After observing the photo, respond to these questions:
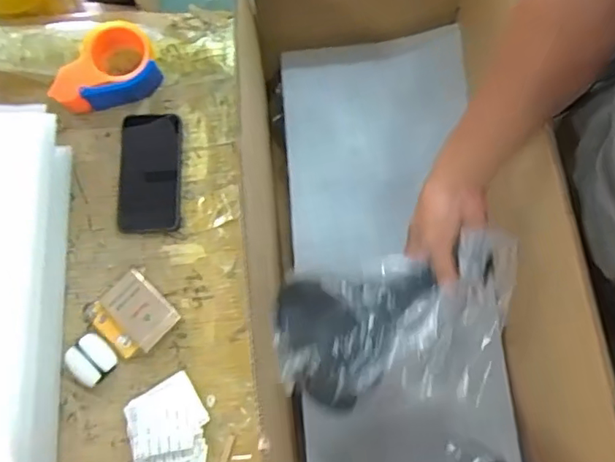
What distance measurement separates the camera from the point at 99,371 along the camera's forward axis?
626 millimetres

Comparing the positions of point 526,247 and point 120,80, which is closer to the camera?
point 526,247

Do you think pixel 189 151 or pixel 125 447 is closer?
pixel 125 447

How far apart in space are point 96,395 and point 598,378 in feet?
1.867

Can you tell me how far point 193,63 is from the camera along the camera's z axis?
754 millimetres

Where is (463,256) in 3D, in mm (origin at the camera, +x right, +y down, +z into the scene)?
(170, 28, 587)

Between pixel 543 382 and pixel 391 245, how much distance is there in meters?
0.267

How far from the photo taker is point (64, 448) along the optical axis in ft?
2.057

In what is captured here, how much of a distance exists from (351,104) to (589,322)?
0.434 metres

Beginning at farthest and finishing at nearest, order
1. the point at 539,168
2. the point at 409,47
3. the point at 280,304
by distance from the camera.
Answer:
the point at 409,47 > the point at 280,304 > the point at 539,168

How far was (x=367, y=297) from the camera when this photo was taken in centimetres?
60.1

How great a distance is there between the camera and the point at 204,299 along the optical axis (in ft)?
2.197

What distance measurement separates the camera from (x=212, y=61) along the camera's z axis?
758 mm

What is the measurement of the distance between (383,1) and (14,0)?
52.7 centimetres

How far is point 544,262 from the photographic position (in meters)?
0.617

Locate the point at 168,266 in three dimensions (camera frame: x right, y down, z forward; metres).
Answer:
(-0.179, 0.045, 0.689)

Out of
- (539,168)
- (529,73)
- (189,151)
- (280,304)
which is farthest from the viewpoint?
(189,151)

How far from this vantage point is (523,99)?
51.9 cm

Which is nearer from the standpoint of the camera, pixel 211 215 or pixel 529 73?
pixel 529 73

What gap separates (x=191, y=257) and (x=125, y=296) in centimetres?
9.2

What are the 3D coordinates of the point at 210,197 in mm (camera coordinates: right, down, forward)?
(-128, -45, 710)

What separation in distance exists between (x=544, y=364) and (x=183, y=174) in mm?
515

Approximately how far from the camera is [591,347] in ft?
1.931
